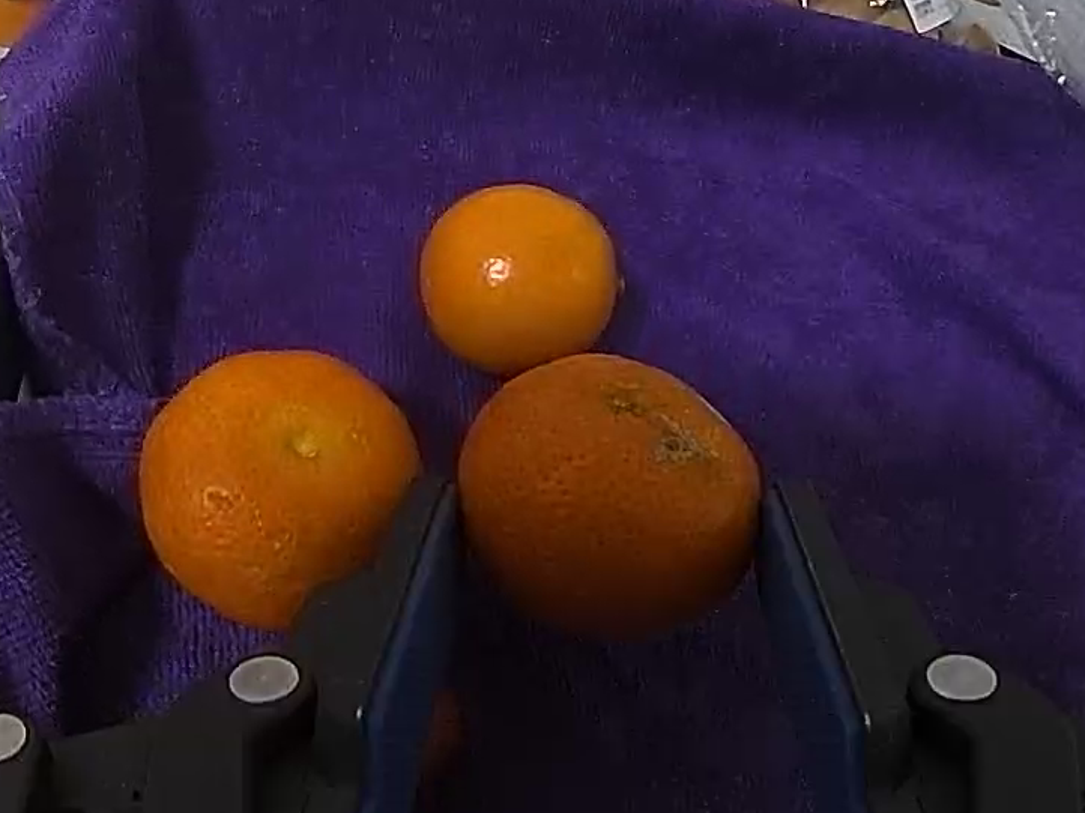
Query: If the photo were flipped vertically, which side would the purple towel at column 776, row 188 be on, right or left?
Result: Right.
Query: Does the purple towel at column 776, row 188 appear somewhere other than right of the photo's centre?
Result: No.
